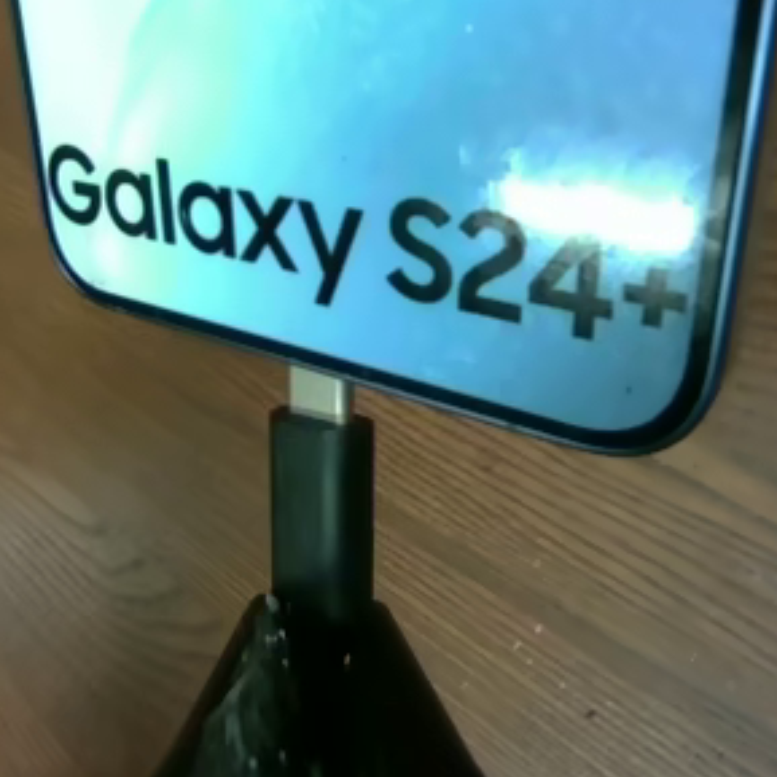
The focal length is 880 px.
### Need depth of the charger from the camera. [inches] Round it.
3

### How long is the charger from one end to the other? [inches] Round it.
1

